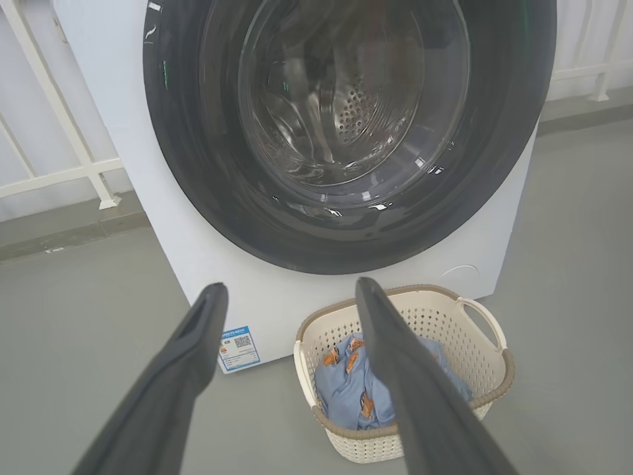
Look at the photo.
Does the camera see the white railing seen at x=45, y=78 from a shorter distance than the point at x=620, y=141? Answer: Yes.
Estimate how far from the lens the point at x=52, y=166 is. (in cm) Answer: About 102.5 cm.
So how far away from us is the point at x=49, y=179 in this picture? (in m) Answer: About 1.021 m.
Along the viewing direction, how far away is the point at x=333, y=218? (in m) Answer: About 0.455 m.
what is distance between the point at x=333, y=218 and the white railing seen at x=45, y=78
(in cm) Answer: About 98.9 cm.
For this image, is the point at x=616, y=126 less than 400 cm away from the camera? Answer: Yes.
